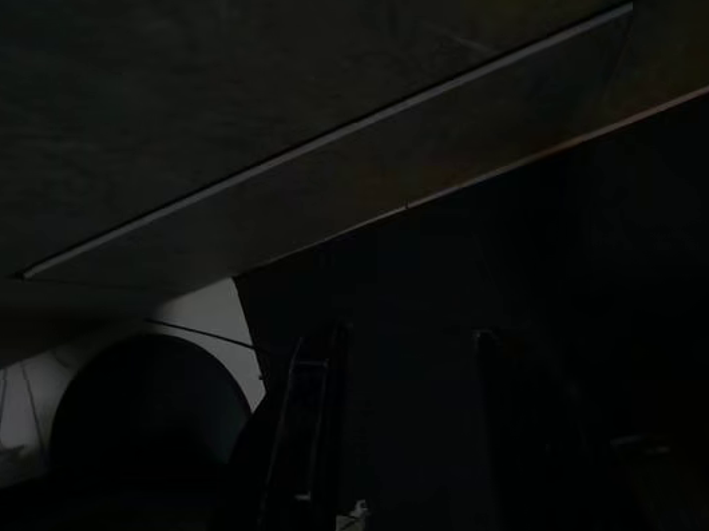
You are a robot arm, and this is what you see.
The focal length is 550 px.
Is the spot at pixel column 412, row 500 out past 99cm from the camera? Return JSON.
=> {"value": false}
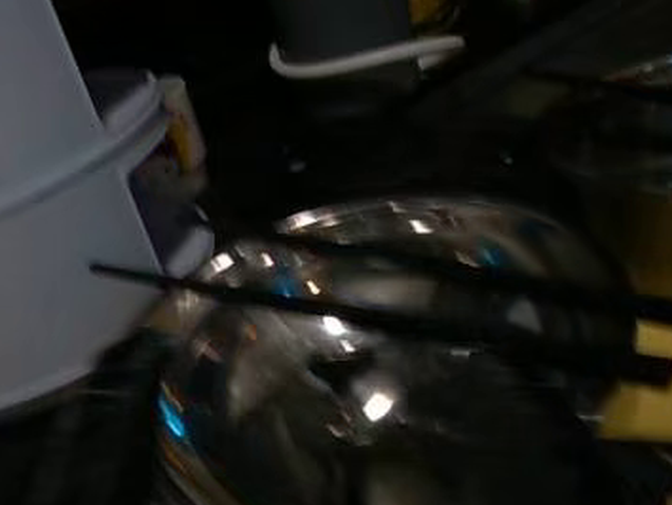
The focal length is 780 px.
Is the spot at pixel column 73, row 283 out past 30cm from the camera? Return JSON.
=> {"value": true}
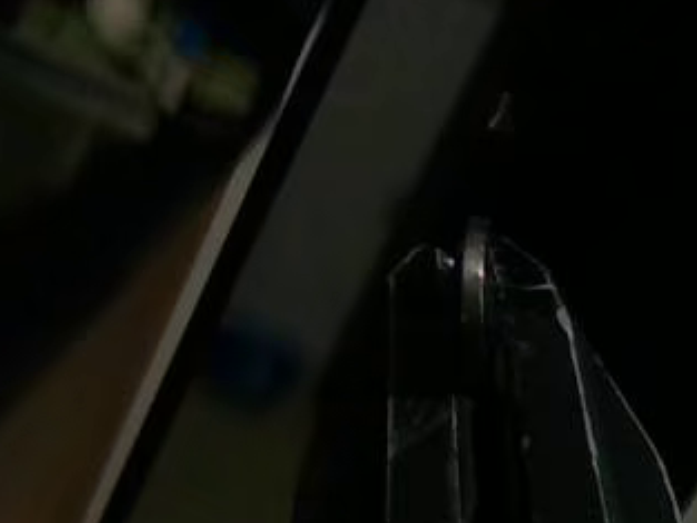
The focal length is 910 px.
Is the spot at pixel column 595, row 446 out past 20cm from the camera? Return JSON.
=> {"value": false}
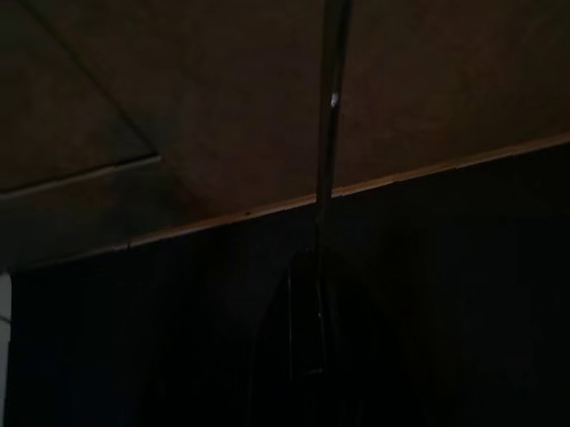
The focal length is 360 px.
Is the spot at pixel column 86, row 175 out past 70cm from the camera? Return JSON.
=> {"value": false}
